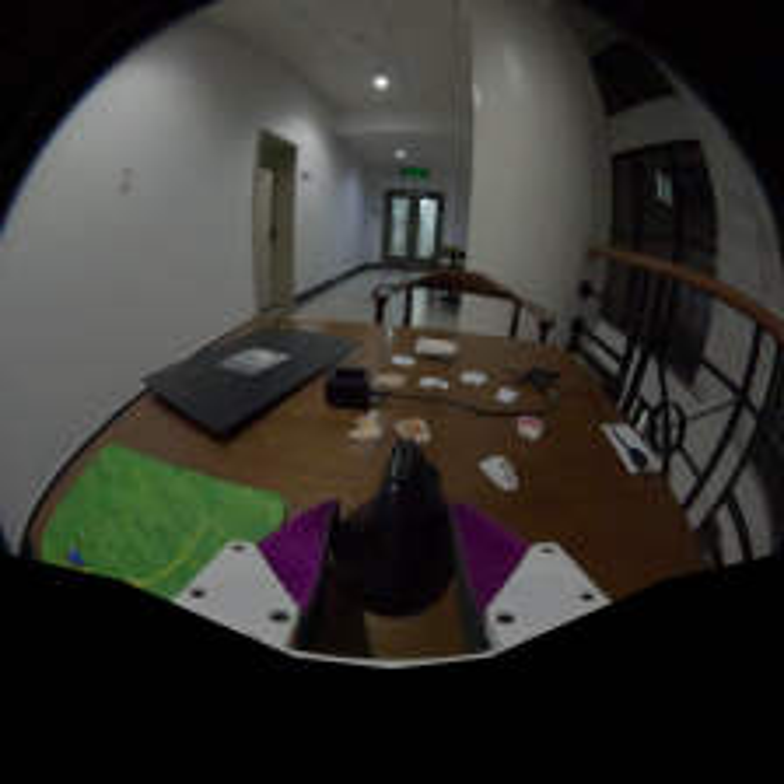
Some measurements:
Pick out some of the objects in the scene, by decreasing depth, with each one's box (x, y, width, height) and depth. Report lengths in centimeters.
wooden chair: [427, 245, 39, 63]; 367.3 cm
wooden chair: [371, 270, 185, 73]; 113.6 cm
paper sticker: [220, 346, 70, 28]; 41.1 cm
black laptop: [144, 326, 216, 112]; 35.0 cm
paper sticker: [518, 416, 24, 25]; 33.6 cm
paper sticker: [396, 420, 34, 24]; 32.2 cm
paper sticker: [350, 413, 32, 28]; 31.8 cm
paper sticker: [480, 455, 38, 35]; 26.9 cm

